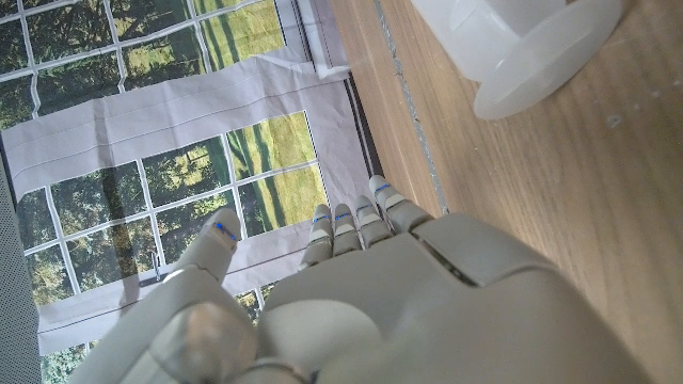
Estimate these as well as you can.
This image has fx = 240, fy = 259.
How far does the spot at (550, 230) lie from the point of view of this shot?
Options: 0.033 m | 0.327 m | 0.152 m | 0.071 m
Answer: 0.152 m
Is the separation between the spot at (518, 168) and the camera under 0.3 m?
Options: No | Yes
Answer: Yes
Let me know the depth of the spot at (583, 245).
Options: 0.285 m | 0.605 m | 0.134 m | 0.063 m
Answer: 0.134 m
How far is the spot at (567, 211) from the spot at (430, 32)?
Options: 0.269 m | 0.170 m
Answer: 0.170 m
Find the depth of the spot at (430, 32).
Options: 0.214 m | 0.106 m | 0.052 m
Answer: 0.214 m
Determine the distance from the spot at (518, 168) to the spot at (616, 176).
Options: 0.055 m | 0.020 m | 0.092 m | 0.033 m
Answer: 0.055 m
